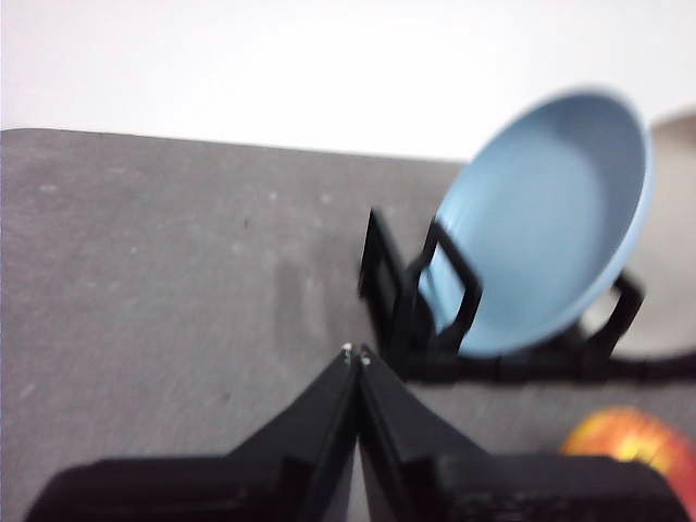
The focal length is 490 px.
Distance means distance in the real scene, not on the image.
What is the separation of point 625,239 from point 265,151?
1.917ft

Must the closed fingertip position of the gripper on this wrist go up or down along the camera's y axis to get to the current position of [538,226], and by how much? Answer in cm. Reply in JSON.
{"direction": "up", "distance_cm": 5.3}

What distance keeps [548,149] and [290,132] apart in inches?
19.06

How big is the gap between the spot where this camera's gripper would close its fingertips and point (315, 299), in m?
0.289

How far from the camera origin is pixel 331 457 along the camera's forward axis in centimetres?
8.9

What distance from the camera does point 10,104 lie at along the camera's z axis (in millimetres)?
702

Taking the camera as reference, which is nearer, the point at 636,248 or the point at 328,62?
the point at 636,248

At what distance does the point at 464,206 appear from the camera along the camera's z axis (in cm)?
44.1

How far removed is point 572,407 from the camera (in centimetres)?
34.6

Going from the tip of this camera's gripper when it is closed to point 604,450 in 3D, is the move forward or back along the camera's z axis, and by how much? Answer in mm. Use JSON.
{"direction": "forward", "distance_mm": 100}

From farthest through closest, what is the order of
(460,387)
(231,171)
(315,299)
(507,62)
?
(507,62)
(231,171)
(315,299)
(460,387)

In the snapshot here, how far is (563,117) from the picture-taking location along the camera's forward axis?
1.240ft

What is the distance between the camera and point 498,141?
42.3cm

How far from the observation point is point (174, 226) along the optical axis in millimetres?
502

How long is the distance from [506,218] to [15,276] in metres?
0.395

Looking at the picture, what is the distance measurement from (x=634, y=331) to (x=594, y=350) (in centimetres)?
3.7

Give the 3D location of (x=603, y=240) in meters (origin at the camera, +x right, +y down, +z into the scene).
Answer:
(0.153, -0.013, 0.309)

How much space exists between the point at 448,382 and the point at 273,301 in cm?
15.6

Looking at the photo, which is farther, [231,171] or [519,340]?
[231,171]

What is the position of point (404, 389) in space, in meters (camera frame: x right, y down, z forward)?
(0.010, 0.027, 0.103)

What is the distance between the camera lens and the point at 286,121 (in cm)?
77.5

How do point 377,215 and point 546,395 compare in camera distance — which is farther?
point 377,215

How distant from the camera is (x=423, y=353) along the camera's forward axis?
34.2cm

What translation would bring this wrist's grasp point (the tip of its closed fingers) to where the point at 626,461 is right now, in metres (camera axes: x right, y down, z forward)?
(0.031, -0.004, -0.076)

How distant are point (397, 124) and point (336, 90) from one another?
0.114 meters

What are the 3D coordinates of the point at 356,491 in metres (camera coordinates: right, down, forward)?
(0.000, 0.124, 0.268)

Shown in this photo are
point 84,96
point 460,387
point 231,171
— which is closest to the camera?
point 460,387
